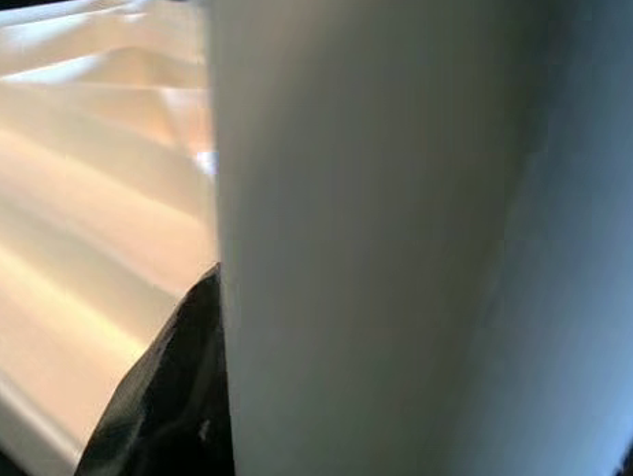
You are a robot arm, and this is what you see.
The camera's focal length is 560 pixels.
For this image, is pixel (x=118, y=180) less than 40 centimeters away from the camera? Yes.
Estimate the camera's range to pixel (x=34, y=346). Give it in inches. Looks like 5.9 inches.
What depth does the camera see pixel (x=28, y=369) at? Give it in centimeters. 14.3 centimeters from the camera.
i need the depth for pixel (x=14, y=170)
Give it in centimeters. Close to 24.1 centimeters.
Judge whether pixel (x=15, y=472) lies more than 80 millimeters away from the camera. Yes.
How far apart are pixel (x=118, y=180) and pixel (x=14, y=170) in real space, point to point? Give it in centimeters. roughly 4.8 centimeters
